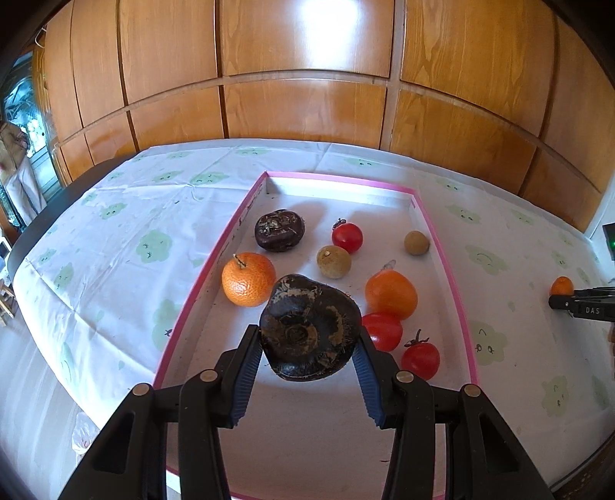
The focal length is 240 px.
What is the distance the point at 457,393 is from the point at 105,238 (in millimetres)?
397

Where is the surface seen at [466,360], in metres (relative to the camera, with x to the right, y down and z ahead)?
(0.106, 0.061, 0.121)

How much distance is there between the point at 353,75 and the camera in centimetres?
35.3

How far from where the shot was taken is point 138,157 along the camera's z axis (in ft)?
1.600

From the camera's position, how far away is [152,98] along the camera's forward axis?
44.0 centimetres

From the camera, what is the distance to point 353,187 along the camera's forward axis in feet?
0.884

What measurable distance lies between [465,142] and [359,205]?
0.362m

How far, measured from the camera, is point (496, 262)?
0.229m

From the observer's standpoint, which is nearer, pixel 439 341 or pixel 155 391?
pixel 155 391

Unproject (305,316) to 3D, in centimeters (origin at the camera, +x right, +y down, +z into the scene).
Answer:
(0.0, 2.1, 10.1)

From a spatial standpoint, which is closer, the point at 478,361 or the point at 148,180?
the point at 478,361

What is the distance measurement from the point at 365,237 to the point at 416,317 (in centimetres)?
9.8

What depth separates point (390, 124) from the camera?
0.416m

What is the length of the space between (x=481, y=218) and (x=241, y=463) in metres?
0.416

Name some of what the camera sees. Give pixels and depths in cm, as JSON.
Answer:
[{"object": "orange fruit", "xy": [391, 294], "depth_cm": 15.2}, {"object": "tangerine", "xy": [249, 285], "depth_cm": 15.2}, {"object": "pink-rimmed tray", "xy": [446, 271], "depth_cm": 17.1}]

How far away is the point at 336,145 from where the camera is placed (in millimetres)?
437

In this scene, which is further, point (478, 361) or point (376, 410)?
point (478, 361)

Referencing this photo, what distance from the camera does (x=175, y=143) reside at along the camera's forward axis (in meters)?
0.546
